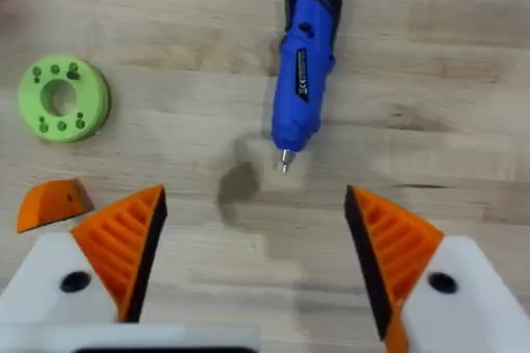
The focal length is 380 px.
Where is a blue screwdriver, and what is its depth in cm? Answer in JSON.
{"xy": [313, 11], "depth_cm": 36.1}
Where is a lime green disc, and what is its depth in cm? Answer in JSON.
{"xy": [56, 69], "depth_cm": 39.5}
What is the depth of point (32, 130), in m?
0.412
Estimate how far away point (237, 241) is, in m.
0.416
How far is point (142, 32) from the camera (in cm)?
40.4
